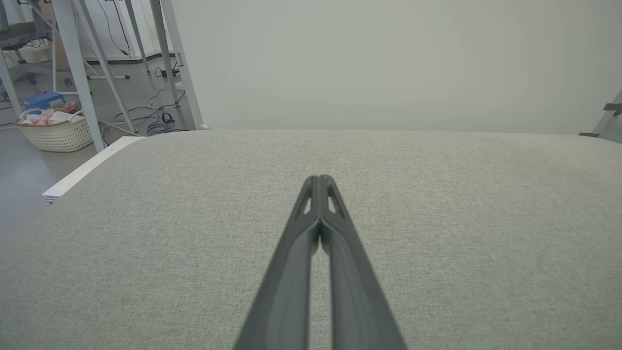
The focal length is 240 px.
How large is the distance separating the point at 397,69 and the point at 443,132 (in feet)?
0.710

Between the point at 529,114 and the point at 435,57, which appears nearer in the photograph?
the point at 435,57

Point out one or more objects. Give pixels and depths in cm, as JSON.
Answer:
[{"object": "table", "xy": [145, 218], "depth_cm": 27.0}]

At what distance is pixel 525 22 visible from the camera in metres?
0.507

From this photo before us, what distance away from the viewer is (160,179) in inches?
13.04

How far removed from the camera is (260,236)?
0.815 feet

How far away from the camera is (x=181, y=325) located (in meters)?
0.183

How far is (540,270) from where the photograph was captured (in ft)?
0.710

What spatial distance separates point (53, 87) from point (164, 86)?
2.868 ft

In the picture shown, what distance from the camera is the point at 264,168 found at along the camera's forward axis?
0.345 m

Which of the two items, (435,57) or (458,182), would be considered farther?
(435,57)

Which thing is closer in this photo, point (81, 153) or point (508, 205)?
point (508, 205)

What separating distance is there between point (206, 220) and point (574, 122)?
3.130ft

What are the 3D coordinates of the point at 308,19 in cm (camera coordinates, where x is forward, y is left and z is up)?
(55.2, 0.5, 34.4)

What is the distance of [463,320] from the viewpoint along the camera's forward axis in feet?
0.611

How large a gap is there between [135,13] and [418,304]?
10.612ft

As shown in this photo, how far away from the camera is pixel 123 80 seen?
2.111m

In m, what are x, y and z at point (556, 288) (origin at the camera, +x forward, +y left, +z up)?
(0.202, -0.224, -0.113)
